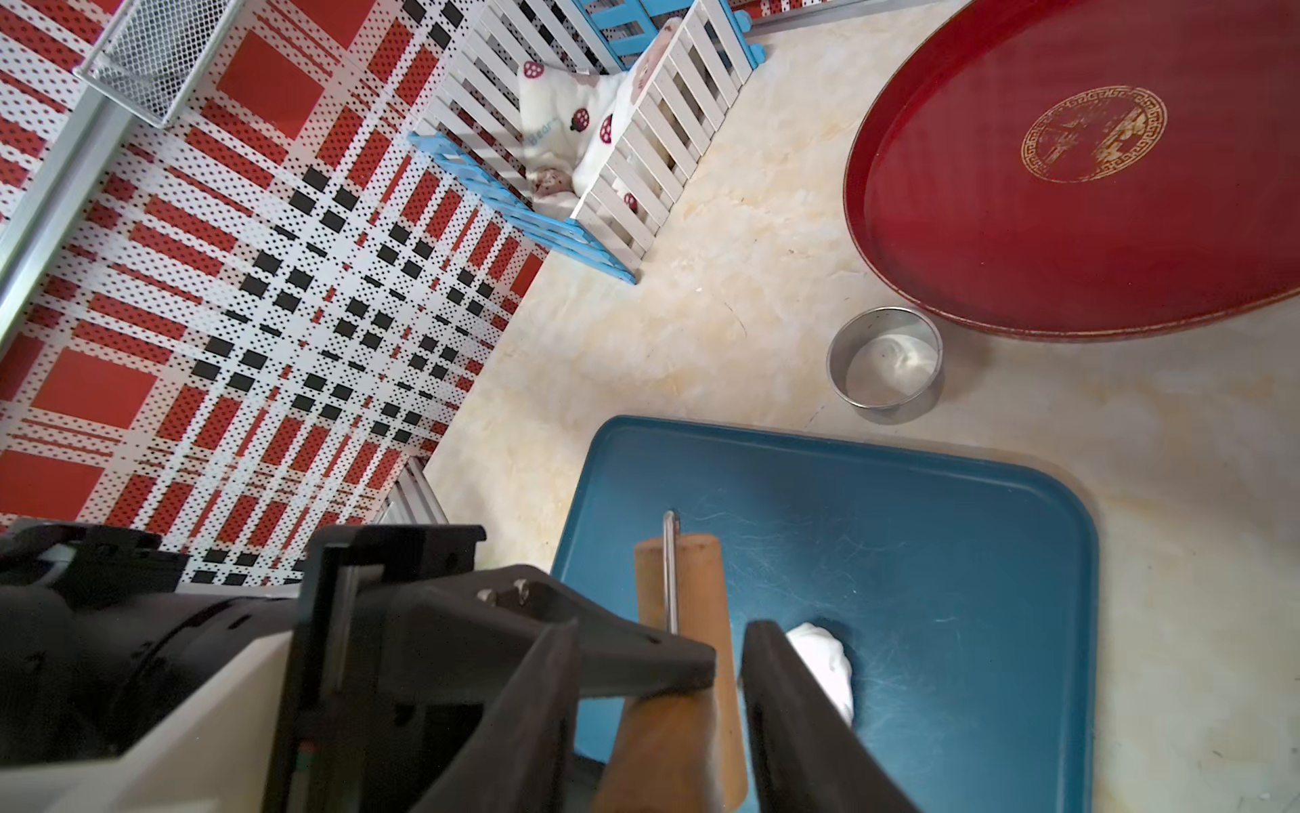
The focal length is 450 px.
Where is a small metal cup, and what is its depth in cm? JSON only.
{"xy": [887, 351], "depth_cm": 34.0}
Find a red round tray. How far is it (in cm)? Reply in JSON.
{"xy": [1072, 173], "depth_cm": 30.4}
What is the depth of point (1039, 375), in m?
0.279
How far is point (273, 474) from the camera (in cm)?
61.9
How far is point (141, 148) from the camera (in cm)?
44.9
